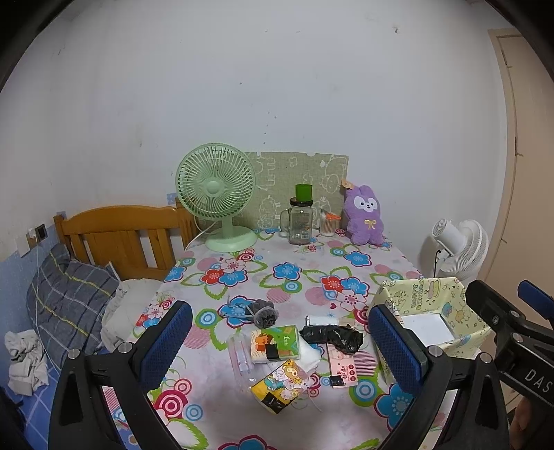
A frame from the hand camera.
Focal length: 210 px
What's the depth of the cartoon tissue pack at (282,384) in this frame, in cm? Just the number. 23.5
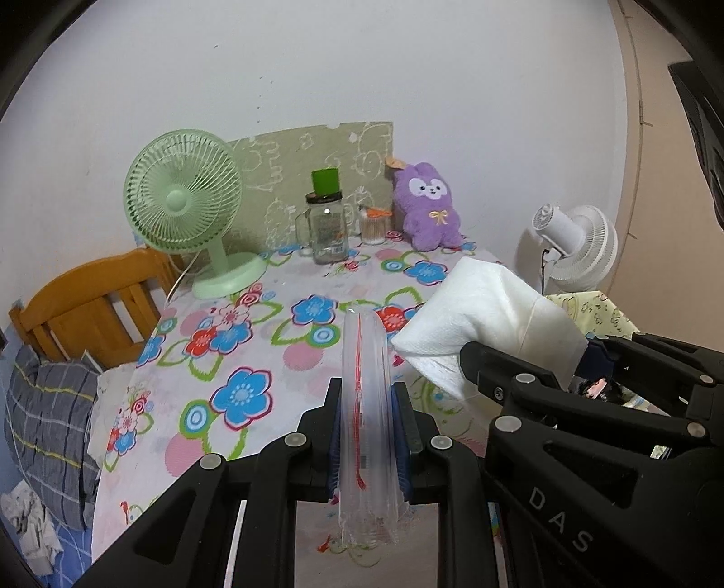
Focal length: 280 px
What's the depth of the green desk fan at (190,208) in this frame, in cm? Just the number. 34.1
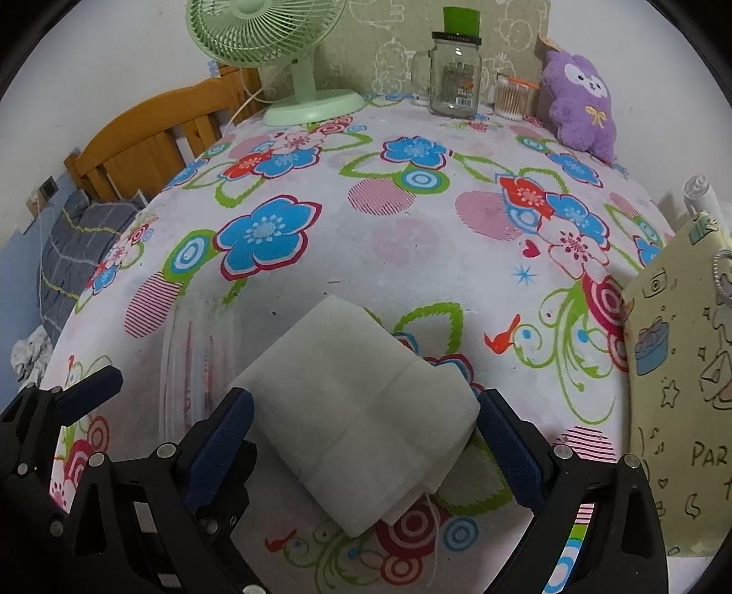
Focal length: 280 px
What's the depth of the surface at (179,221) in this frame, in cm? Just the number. 22.0
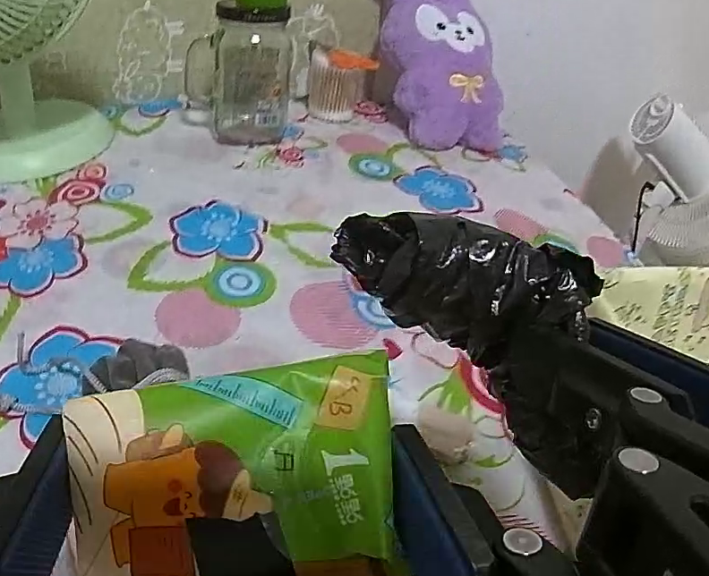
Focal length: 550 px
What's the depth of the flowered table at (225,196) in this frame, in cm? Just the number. 44.6
